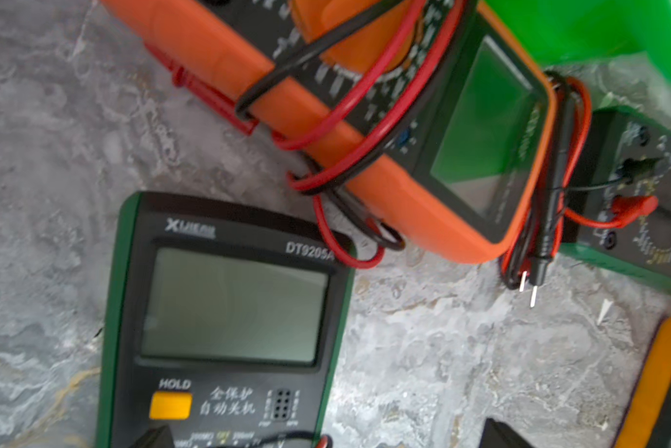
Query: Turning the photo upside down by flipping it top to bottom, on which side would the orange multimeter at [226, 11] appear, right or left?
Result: left
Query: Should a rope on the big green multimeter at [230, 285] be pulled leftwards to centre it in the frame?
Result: no
